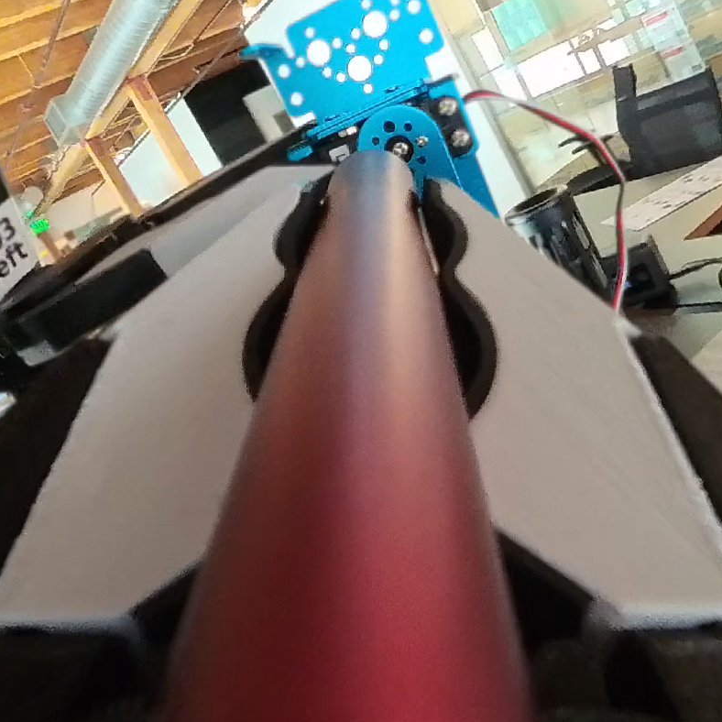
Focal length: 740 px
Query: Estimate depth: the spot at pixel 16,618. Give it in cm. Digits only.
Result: 7
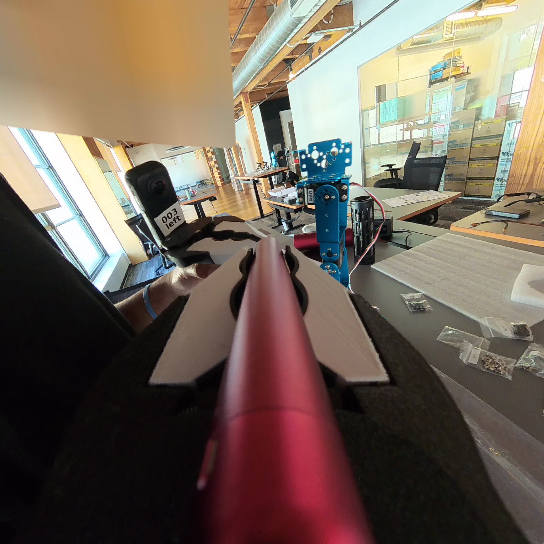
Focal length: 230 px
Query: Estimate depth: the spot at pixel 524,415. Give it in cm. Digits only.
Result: 27
